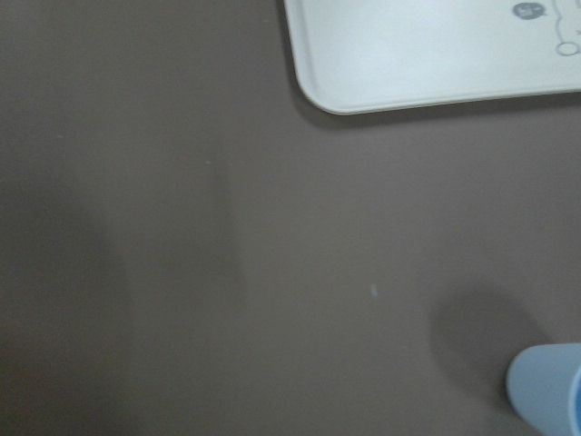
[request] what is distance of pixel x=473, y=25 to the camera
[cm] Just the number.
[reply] 34.4
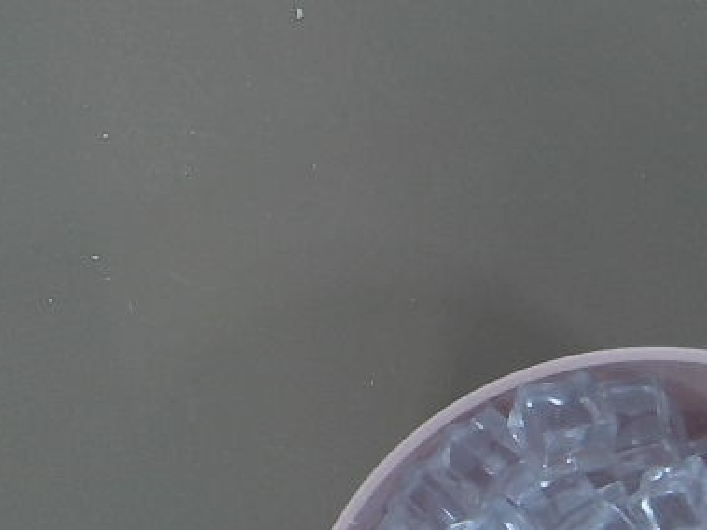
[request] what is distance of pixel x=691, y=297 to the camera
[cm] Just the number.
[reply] 32.5
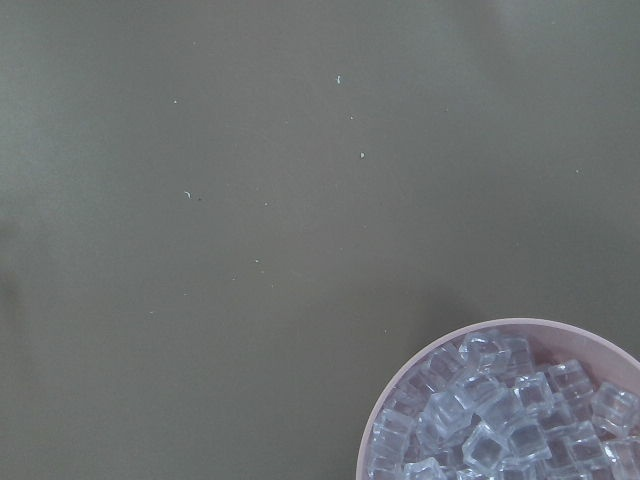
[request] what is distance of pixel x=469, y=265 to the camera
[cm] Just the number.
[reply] 37.7
